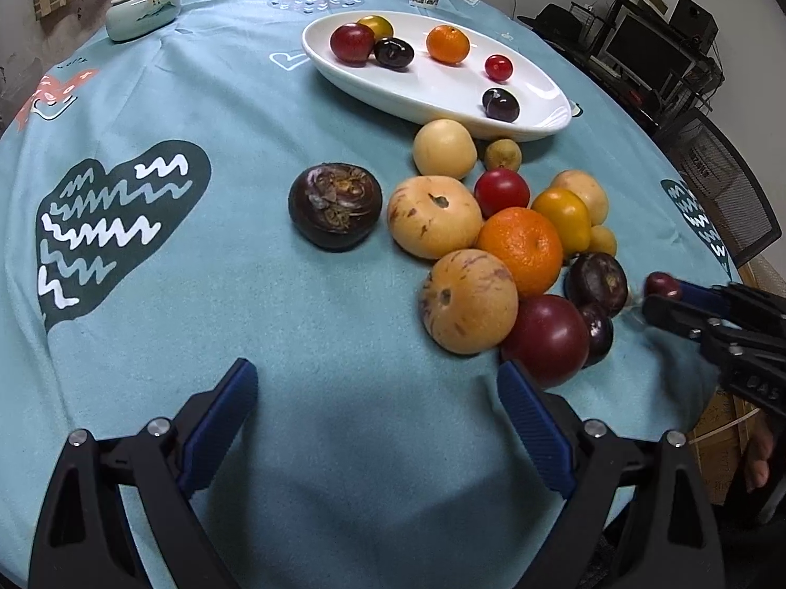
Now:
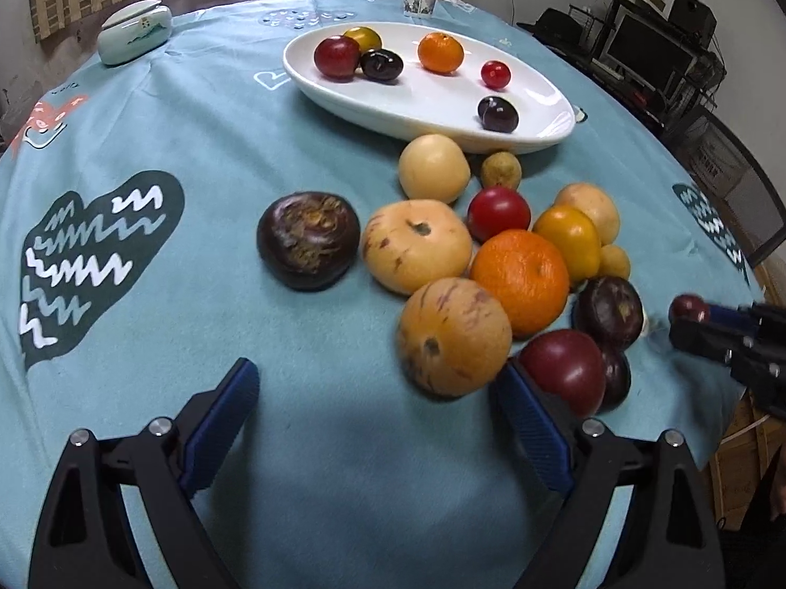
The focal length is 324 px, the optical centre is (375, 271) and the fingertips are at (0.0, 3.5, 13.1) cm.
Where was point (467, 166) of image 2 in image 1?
[474, 149]
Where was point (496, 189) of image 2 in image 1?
[500, 171]
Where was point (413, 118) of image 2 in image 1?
[426, 103]
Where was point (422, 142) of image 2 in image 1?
[436, 126]
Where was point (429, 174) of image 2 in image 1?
[442, 154]
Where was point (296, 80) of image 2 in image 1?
[317, 62]
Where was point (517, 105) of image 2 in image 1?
[519, 98]
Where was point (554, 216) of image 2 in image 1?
[551, 197]
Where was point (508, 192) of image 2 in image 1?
[510, 174]
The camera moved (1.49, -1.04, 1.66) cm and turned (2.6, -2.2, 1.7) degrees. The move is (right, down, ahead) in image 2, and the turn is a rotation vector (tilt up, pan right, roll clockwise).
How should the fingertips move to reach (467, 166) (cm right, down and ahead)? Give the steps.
Same point in image 1: (474, 149)
Lens distortion: too large to triangulate
Depth by eye ~ 16.2 cm
Right of the camera ~ 4.9 cm
Down from the camera ~ -5.6 cm
From the fingertips = (right, down, depth) - fingertips = (4.9, -5.6, 16.2) - (0.0, 3.5, 13.1) = (4.9, -9.1, 3.1) cm
Between the fingers? no
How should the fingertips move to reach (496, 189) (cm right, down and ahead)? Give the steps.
Same point in image 1: (500, 171)
Lens distortion: too large to triangulate
Depth by eye ~ 14.9 cm
Right of the camera ~ 6.0 cm
Down from the camera ~ -4.1 cm
From the fingertips = (right, down, depth) - fingertips = (6.0, -4.1, 14.9) - (0.0, 3.5, 13.1) = (6.0, -7.6, 1.8) cm
Between the fingers? no
